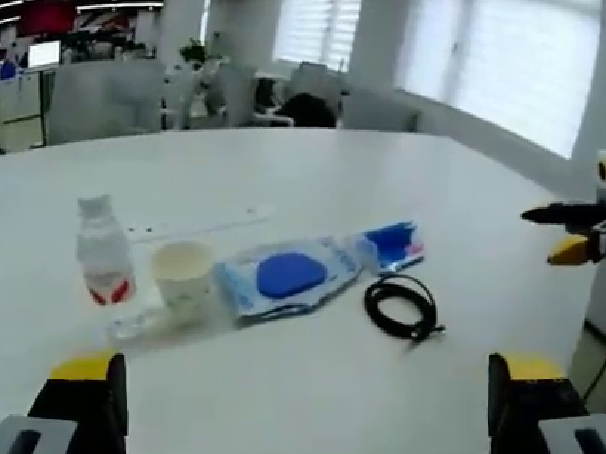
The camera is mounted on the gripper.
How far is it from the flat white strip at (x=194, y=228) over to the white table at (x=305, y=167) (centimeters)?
About 41.8 cm apart.
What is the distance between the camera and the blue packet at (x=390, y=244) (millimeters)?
That's 539 mm.
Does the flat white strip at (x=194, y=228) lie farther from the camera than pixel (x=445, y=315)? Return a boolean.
True
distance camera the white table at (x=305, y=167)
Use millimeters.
The white table at (x=305, y=167) sits about 860 mm away.
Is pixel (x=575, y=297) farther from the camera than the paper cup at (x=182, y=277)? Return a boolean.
True
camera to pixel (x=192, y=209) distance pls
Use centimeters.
The depth is 58.8 cm.
